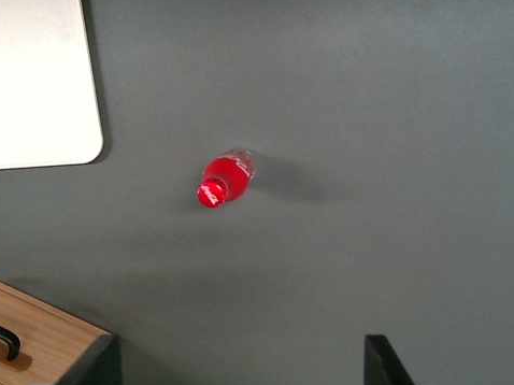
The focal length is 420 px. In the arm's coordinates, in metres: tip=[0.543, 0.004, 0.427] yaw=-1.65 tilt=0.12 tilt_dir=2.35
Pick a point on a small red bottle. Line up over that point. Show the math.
Small red bottle: at (227, 177)
Spot straight below the gripper: (282, 170)
Error right in the picture ≈ -0.051 m
Error up in the picture ≈ 0.015 m
Picture right, in the arm's axes = (cos(yaw), sin(yaw)) = (cos(-1.65), sin(-1.65)) = (-0.079, -0.997)
Picture up, in the arm's axes = (-sin(yaw), cos(yaw)) = (0.997, -0.079)
Move = error right × picture right + error up × picture up = -0.051 × (-0.079, -0.997) + 0.015 × (0.997, -0.079) = (0.019, 0.050) m
New position = tip + move = (0.543, 0.004) + (0.019, 0.050) = (0.562, 0.054) m
Distance to move = √(0.019² + 0.050²) = 0.053 m
Already lined up (within 0.02 m)? 0.053 ≥ 0.02, so no
